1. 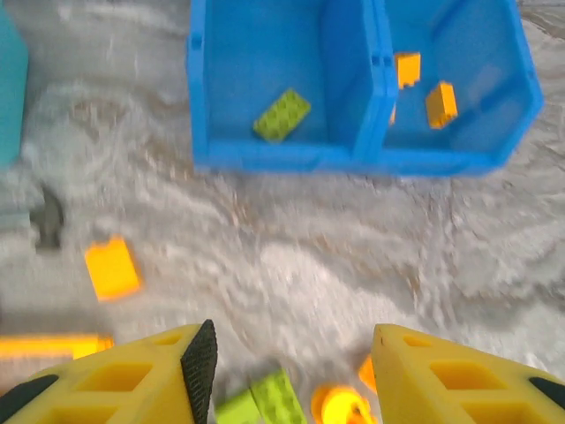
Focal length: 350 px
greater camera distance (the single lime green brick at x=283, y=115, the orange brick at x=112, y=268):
The single lime green brick
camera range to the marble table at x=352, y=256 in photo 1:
351 mm
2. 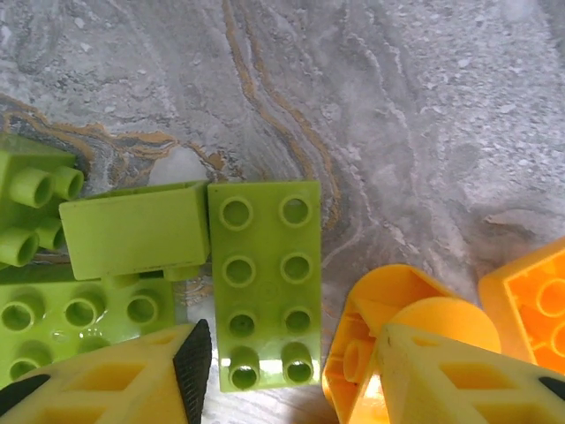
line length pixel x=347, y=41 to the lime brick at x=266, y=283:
81 mm
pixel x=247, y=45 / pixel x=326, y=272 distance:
80 mm
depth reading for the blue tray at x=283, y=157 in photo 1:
308 mm
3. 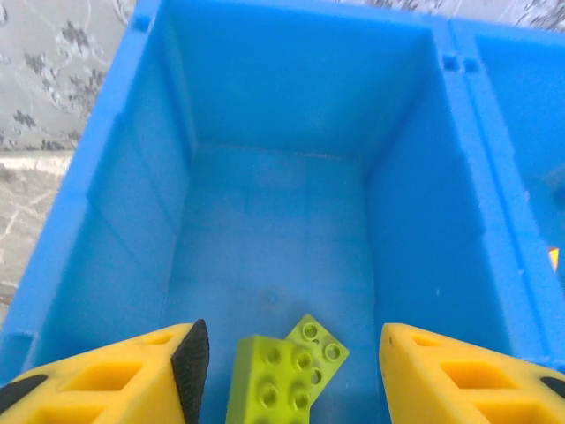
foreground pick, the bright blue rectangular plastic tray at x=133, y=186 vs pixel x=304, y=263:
The bright blue rectangular plastic tray at x=133, y=186
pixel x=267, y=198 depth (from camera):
240 mm
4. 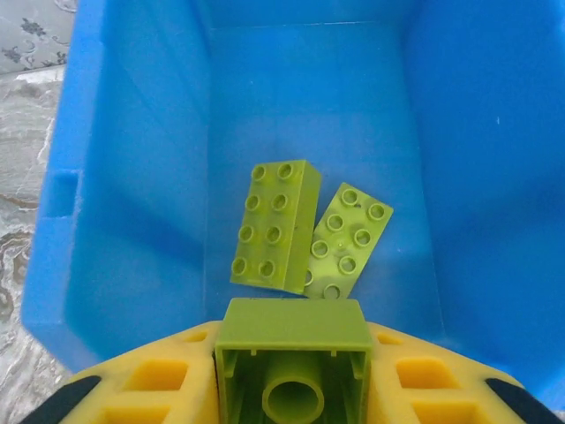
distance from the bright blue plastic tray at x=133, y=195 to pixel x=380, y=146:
145 mm
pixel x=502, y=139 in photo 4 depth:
126 mm
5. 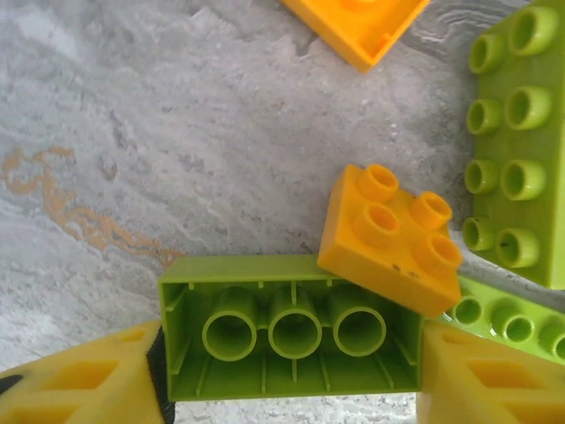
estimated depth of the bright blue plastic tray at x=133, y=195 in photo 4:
114 mm
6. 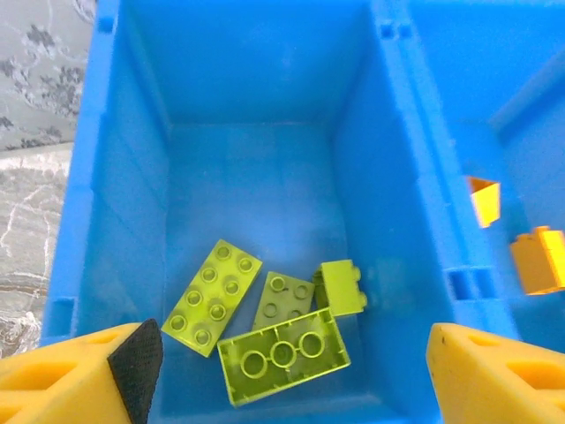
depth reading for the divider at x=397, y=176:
167 mm
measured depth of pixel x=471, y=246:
137 mm
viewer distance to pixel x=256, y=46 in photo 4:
229 mm
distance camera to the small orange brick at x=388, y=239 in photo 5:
75 mm
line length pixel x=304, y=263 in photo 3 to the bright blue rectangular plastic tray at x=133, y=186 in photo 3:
116 mm
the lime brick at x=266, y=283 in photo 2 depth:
100 mm
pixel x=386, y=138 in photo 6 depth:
178 mm
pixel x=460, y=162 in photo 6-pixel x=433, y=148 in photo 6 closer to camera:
Pixel x=433, y=148 in photo 6
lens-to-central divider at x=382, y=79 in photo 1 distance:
276 mm
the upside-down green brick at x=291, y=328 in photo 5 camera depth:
92 mm
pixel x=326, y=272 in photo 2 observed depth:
123 mm
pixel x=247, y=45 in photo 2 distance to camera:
109 mm
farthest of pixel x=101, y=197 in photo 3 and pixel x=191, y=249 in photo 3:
Pixel x=191, y=249 in photo 3
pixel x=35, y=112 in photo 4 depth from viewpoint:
225 mm
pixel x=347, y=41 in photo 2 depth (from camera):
112 mm
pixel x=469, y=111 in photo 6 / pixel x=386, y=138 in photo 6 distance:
161 mm
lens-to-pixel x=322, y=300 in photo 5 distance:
94 mm
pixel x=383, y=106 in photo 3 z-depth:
214 mm
